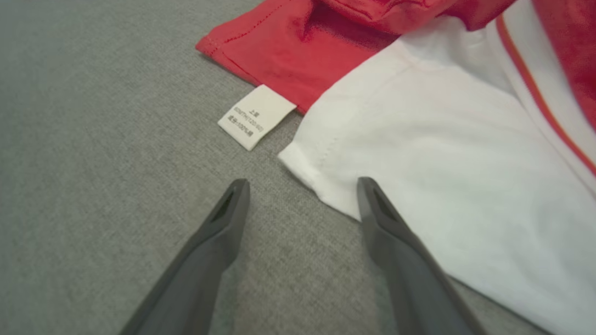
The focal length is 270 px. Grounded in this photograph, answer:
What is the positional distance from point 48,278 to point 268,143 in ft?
0.362

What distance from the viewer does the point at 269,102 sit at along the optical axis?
0.440ft

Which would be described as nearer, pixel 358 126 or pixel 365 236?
pixel 365 236

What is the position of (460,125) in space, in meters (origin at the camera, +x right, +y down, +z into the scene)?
(0.065, -0.017, 0.109)

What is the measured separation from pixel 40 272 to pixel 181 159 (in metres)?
0.076

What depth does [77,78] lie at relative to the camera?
17.6cm

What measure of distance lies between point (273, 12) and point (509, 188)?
0.518 ft

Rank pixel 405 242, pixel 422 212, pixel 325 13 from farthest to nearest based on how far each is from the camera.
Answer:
pixel 325 13
pixel 422 212
pixel 405 242

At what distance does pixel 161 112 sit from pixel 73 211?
0.064 metres

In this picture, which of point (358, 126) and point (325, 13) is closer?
point (358, 126)

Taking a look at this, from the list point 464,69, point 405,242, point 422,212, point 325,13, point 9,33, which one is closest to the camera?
point 405,242

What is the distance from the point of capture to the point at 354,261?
0.313 ft

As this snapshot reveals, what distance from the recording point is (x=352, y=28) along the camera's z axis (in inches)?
6.26

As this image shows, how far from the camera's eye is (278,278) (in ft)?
0.314

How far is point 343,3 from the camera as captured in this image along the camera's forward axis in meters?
0.147

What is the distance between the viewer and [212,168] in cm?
12.3

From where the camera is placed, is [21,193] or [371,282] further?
[21,193]

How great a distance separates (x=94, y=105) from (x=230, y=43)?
9.1 cm

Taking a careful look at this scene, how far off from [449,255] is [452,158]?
36 mm

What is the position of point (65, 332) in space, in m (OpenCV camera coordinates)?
(-0.088, 0.063, 0.097)

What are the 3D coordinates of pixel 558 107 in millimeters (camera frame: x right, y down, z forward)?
(108, -25, 110)

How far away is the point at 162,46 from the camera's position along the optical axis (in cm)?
18.3

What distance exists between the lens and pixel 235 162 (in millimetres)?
123
